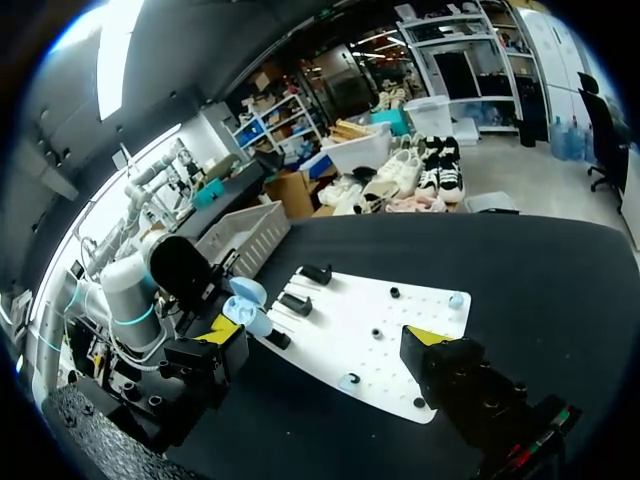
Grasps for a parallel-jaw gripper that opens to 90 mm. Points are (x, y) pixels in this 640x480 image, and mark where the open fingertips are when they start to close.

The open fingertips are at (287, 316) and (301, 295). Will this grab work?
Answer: Yes

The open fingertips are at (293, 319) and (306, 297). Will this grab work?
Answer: Yes

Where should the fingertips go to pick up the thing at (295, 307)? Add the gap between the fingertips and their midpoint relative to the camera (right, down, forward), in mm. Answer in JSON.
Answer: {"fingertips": [[282, 323], [310, 290]], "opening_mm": 70, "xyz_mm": [-44, 88, 323]}

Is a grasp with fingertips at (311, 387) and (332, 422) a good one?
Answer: No

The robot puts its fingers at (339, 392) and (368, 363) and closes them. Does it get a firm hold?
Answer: Yes

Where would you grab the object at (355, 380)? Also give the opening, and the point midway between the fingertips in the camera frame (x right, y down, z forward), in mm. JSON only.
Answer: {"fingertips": [[343, 387], [363, 368]], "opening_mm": 32, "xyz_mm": [33, 143, 206]}

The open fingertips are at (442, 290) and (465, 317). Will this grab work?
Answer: Yes

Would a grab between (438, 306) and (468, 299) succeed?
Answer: No

